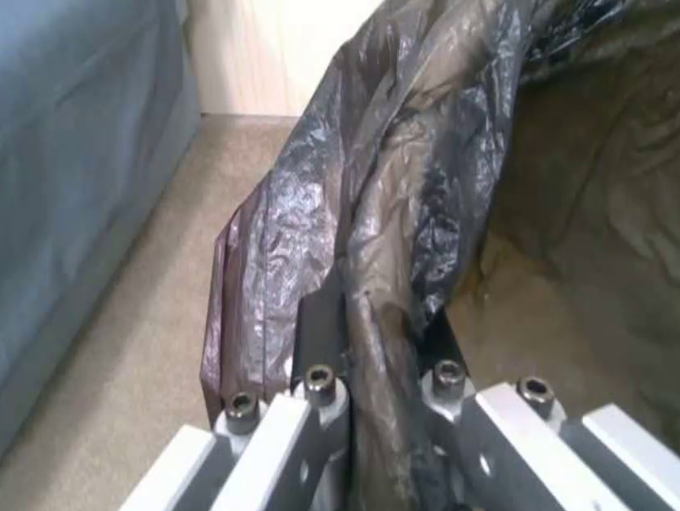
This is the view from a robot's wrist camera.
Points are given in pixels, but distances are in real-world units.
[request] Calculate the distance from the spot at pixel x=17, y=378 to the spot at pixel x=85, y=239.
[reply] 5.2 in
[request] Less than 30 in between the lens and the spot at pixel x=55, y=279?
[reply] yes
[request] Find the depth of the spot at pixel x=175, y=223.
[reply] 25.4 in
